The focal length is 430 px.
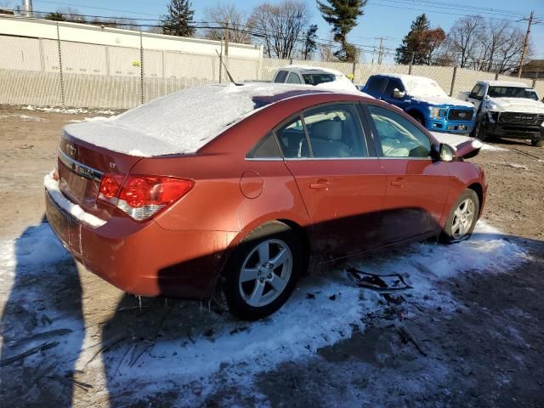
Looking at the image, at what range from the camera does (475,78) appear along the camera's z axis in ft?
91.4

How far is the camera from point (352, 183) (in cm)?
337

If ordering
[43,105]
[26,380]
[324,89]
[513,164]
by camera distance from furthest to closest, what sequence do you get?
[43,105] > [513,164] > [324,89] > [26,380]

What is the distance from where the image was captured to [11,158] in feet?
25.1

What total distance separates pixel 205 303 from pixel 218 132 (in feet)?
4.33

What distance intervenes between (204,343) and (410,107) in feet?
37.0

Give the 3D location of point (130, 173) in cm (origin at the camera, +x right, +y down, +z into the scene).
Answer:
(-82, -17, 249)

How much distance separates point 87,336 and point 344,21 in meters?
58.7

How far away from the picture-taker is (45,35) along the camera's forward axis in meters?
36.3

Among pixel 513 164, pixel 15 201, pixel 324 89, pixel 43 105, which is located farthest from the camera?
pixel 43 105

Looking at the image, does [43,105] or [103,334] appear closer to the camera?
[103,334]

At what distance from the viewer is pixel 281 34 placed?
71062 millimetres

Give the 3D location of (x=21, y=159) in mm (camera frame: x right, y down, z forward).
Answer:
(-4434, -790, 7652)

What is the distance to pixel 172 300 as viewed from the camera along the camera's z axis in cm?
334

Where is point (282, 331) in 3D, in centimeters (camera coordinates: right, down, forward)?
(7, 89, 304)

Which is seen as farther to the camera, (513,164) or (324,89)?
(513,164)

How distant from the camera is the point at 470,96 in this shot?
15367 mm

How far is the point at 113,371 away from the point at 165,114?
6.39 ft

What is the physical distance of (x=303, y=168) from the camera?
3088 mm

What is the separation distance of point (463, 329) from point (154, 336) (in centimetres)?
226

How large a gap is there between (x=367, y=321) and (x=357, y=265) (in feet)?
3.14

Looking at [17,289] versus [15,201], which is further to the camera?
[15,201]

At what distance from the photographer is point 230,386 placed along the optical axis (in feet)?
8.16
